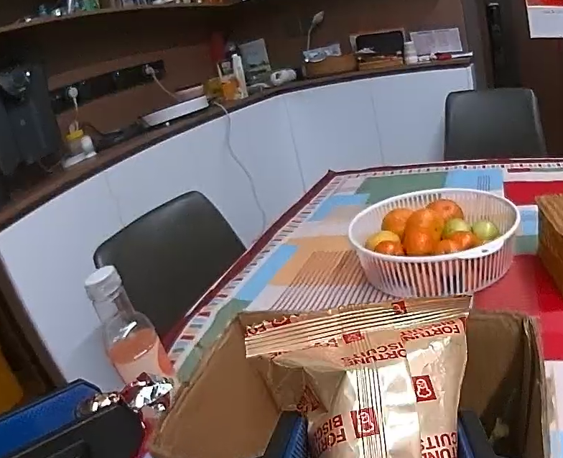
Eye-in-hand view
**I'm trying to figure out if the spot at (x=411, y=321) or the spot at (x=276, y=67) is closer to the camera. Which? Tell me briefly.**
Closer: the spot at (x=411, y=321)

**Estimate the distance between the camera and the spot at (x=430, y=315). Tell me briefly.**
Roughly 11.6 centimeters from the viewpoint.

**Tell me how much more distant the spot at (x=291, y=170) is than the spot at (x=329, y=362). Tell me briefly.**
205.9 centimeters.

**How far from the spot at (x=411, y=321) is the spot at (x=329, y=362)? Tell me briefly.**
Just about 2.6 centimeters.

